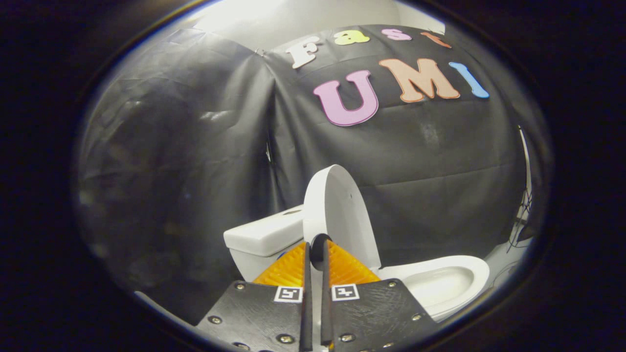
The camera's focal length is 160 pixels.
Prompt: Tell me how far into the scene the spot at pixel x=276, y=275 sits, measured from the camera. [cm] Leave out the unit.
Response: 8.6

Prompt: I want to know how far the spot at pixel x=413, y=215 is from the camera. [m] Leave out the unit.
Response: 0.611

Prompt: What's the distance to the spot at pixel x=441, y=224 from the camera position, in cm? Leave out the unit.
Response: 53.9

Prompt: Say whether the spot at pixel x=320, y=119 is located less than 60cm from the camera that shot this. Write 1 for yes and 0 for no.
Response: 0

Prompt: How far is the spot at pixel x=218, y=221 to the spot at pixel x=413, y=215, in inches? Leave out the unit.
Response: 31.0

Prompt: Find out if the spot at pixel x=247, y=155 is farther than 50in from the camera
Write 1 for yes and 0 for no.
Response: 0

